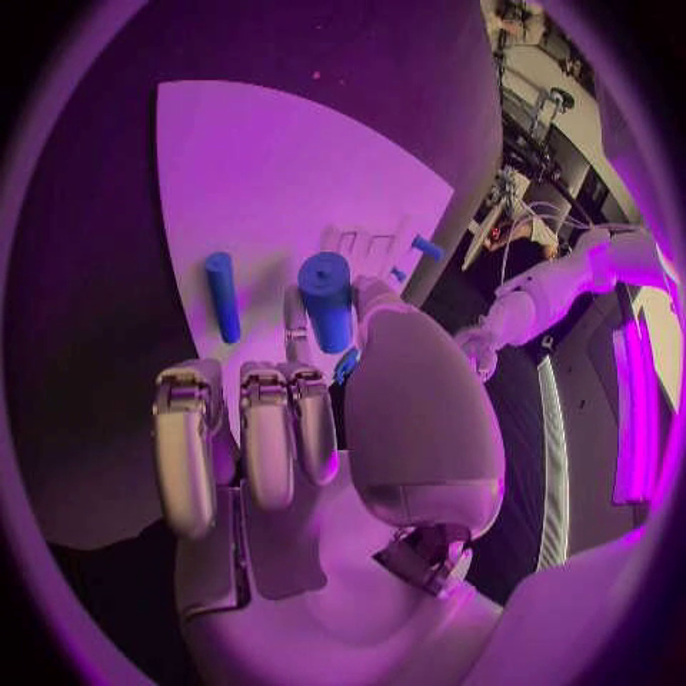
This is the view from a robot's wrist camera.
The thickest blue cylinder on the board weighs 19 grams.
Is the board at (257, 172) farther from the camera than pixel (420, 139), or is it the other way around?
pixel (420, 139)
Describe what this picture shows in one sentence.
A robotic hand with metallic fingers is in front of a pale board holding blue cylindrical pegs, all lit in purple light, with a robot arm and some equipment off to the right.
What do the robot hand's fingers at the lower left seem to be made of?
They seem to be made of smooth metal or metal-coloured plastic.
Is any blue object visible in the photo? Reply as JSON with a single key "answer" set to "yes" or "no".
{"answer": "yes"}
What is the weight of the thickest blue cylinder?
19 grams
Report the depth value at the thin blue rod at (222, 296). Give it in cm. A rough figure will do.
9
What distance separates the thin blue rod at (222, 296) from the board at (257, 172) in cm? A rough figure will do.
5
